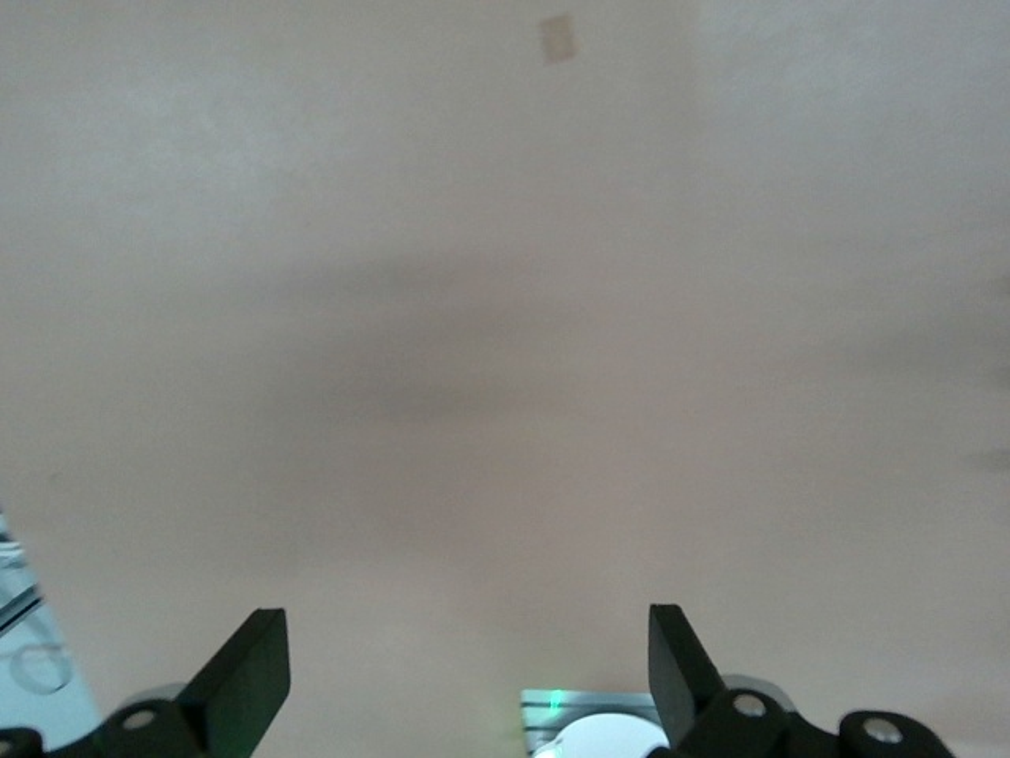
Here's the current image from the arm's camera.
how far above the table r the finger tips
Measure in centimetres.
38.4

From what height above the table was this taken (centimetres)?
51.1

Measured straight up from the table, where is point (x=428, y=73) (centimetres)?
0.0

